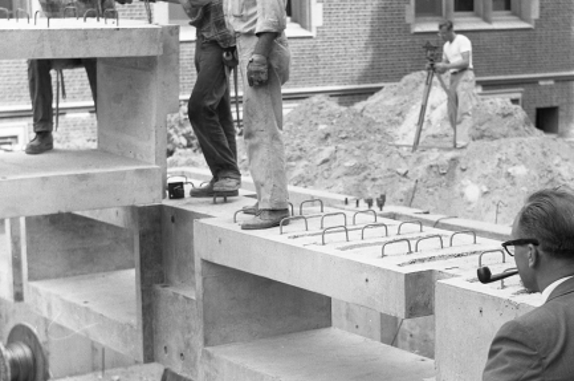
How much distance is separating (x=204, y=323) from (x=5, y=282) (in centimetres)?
322

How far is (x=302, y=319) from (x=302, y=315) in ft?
0.10

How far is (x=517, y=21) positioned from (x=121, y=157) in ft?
53.8

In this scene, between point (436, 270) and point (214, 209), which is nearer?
point (436, 270)

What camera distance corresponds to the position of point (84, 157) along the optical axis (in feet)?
31.9

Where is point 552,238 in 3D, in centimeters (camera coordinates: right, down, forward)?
(76, 14, 357)

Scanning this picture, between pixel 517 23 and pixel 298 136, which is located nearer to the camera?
pixel 298 136

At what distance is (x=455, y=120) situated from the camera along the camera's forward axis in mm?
18085

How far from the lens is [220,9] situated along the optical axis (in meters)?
8.96

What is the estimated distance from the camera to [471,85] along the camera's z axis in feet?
60.9

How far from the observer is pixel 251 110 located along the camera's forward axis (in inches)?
311

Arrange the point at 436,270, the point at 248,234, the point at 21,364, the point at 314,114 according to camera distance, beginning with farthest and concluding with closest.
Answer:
the point at 314,114
the point at 21,364
the point at 248,234
the point at 436,270

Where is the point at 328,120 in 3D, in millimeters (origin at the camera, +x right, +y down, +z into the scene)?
(615, -1048, 18728)

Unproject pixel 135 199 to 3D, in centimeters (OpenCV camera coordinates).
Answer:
(-109, 7, 908)

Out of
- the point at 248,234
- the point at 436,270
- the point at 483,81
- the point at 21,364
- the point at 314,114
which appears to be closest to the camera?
the point at 436,270

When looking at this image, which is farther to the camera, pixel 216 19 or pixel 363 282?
pixel 216 19

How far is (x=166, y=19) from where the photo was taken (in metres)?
20.8

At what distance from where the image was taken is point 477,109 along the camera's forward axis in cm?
1859

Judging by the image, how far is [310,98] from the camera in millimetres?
19754

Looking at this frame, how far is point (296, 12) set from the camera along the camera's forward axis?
22313 millimetres

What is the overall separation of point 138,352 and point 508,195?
7.55 m

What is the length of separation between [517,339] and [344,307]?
9668mm

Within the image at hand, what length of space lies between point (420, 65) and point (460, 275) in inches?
678
